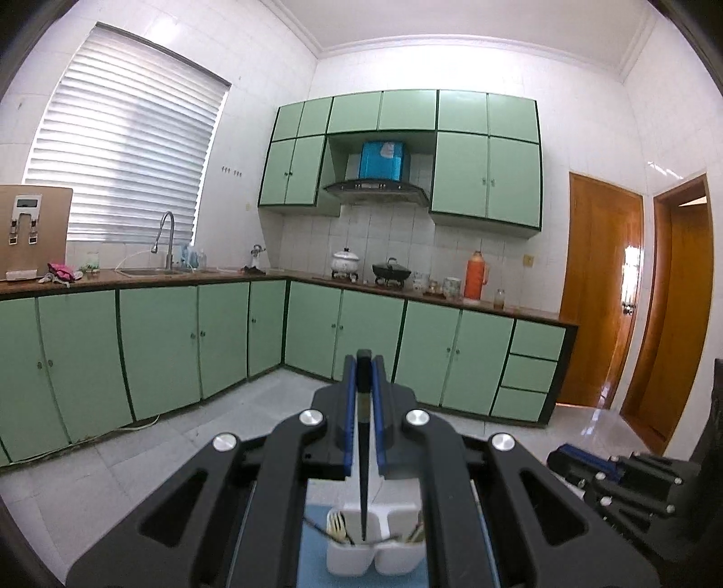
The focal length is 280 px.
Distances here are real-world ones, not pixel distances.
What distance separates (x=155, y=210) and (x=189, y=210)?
305 millimetres

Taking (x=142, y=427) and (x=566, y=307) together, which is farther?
(x=566, y=307)

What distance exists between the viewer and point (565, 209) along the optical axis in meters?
1.81

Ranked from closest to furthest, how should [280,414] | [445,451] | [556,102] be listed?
[445,451] → [280,414] → [556,102]

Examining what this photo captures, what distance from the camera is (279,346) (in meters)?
2.17

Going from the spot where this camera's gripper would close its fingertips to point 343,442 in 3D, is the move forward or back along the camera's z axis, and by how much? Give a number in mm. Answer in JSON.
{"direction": "back", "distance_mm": 58}

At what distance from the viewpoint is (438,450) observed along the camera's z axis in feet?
0.20

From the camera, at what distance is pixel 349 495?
0.96 meters

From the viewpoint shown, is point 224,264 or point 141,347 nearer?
point 141,347

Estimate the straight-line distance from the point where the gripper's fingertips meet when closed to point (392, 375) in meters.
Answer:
1.85

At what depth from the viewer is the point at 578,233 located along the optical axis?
1.79 m

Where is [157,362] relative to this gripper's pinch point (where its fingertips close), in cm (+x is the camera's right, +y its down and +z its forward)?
(-104.6, 29.7, 97.7)

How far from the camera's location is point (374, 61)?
2272 mm

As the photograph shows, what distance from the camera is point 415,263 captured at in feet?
7.63

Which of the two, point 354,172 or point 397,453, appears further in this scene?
point 354,172

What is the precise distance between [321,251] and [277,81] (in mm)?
1881

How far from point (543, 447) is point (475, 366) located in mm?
762

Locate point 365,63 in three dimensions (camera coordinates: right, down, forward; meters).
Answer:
(0.031, -2.641, 2.310)

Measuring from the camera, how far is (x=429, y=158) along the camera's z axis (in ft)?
7.22

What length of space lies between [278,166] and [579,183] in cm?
270.5

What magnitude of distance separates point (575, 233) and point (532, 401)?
1427 mm

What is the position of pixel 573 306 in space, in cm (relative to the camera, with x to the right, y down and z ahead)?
(177.6, 7.2, 186.1)

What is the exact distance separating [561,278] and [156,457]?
2939 millimetres

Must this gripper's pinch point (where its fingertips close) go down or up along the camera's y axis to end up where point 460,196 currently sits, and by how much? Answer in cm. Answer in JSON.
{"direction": "up", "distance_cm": 72.3}

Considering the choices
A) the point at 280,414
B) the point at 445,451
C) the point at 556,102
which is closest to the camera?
the point at 445,451

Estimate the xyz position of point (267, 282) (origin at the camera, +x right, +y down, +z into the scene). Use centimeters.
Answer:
(-68.7, -10.8, 191.6)

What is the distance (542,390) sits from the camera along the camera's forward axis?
1514mm
